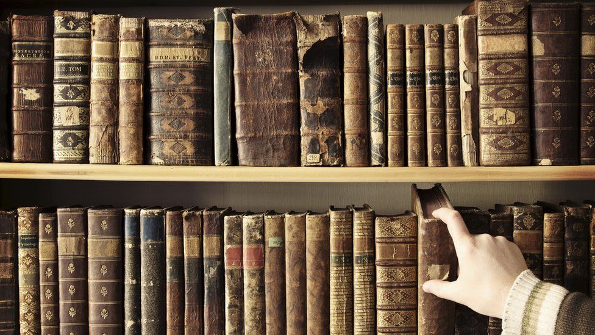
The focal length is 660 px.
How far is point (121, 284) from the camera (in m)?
0.945
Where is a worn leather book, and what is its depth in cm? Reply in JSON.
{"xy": [224, 87], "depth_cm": 92.1}
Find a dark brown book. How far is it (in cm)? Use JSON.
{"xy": [266, 90], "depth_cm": 91.3}
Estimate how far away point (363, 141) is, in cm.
91.8
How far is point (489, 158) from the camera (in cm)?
90.8
